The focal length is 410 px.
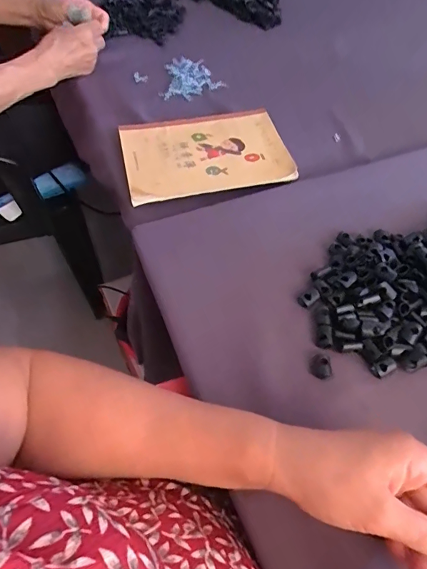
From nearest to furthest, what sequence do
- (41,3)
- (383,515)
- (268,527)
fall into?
(383,515) → (268,527) → (41,3)

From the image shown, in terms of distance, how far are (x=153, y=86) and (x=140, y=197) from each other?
301 millimetres

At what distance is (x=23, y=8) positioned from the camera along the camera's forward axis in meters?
0.74

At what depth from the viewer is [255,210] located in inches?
18.49

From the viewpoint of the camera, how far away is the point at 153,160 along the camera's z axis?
0.53 metres

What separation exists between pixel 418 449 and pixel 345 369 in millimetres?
110

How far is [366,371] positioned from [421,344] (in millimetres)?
58

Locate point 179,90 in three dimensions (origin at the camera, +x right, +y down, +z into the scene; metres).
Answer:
(-0.053, -0.302, 0.642)

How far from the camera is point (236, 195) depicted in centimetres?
49.7

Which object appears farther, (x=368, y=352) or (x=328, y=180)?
(x=328, y=180)

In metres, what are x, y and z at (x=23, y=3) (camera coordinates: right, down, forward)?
(-0.336, -0.498, 0.731)

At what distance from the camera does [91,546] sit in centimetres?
16.7

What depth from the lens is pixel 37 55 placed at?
591 millimetres

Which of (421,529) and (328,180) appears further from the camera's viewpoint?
(328,180)

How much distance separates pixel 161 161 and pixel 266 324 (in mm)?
270

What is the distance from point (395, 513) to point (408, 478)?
0.02m

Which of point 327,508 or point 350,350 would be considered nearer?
point 327,508

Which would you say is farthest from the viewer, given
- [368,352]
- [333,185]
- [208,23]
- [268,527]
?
[208,23]

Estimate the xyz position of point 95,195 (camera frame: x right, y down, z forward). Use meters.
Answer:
(-0.224, -0.170, 0.782)

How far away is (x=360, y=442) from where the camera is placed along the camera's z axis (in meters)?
0.26

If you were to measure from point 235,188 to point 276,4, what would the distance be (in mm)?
564

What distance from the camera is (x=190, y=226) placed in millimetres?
454

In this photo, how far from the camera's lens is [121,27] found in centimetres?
77.6
